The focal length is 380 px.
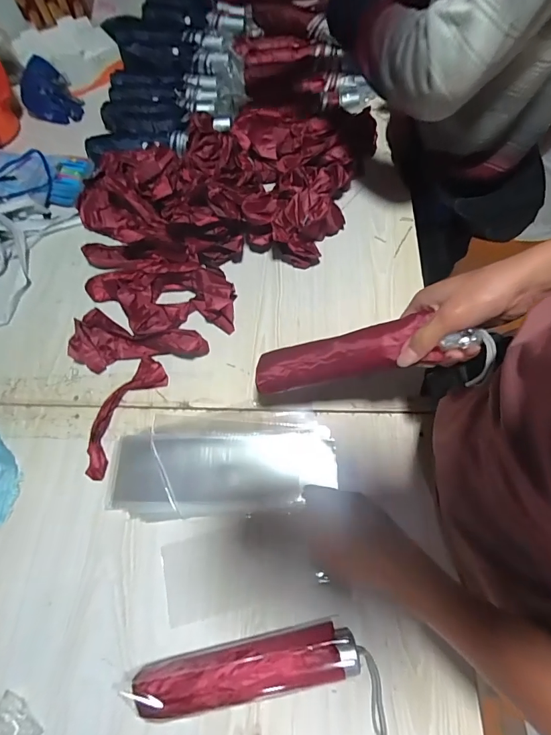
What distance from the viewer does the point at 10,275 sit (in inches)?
26.41

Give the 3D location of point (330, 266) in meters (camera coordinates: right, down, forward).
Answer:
(0.094, -0.171, 0.652)

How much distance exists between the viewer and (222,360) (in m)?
0.59

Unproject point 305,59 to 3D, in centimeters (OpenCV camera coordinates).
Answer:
(6.4, -64.5, 80.3)

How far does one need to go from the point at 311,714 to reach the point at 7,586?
0.39 metres

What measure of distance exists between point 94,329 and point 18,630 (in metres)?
0.40

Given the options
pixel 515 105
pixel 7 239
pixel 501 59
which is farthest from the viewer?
pixel 7 239

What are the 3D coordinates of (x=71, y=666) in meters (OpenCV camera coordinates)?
(-0.237, 0.348, 0.446)

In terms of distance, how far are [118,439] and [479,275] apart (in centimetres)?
49.3

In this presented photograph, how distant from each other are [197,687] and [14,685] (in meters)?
0.23

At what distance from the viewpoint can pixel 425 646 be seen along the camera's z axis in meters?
0.43

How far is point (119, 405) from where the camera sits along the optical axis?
22.49 inches

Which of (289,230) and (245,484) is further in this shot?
(289,230)

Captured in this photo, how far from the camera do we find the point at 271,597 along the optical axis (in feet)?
1.53

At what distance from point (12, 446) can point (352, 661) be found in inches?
20.48

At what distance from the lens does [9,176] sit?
702 mm

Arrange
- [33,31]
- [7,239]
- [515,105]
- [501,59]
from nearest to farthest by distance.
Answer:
[501,59] < [515,105] < [7,239] < [33,31]

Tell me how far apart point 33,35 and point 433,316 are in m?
1.11

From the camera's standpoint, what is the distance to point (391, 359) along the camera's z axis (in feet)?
1.33

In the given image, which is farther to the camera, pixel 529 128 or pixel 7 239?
pixel 7 239

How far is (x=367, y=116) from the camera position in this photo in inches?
26.35

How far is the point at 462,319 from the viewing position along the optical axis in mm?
359
